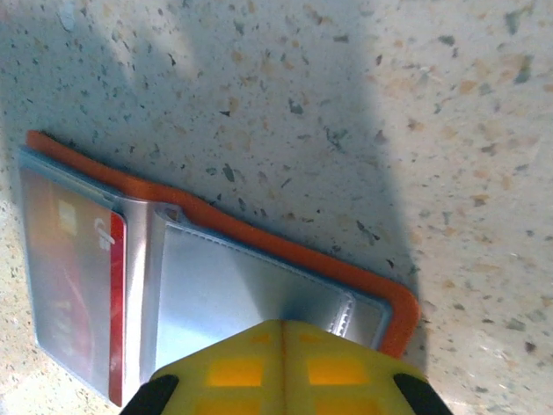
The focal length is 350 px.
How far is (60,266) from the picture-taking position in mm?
128

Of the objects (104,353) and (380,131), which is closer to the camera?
(380,131)

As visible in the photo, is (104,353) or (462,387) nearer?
(462,387)

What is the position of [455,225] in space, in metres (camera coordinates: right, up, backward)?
(0.039, -0.004, -0.073)

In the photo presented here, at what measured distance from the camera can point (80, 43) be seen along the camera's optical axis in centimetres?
10.8

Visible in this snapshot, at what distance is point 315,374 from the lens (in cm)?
6.8

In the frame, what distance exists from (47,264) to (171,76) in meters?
0.091

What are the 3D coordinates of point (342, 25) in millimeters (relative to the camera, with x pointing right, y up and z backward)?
(14, 38, -72)

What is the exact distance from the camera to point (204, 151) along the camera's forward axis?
0.321 feet

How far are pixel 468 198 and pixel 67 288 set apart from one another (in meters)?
0.136

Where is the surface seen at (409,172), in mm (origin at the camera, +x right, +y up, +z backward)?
(29, 8, -75)

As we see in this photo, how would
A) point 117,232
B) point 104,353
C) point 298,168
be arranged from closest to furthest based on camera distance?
point 298,168 → point 117,232 → point 104,353

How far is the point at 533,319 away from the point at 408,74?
0.190 feet

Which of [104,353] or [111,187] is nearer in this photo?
[111,187]

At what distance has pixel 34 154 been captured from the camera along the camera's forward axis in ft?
0.398

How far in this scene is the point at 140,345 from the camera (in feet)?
0.392

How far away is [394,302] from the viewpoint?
82 millimetres

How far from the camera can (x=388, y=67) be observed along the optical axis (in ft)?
0.232

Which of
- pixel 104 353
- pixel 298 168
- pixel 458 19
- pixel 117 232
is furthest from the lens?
pixel 104 353

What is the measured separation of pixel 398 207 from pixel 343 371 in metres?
0.037

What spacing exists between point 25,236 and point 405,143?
0.142m

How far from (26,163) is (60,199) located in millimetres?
20

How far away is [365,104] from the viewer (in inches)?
2.95
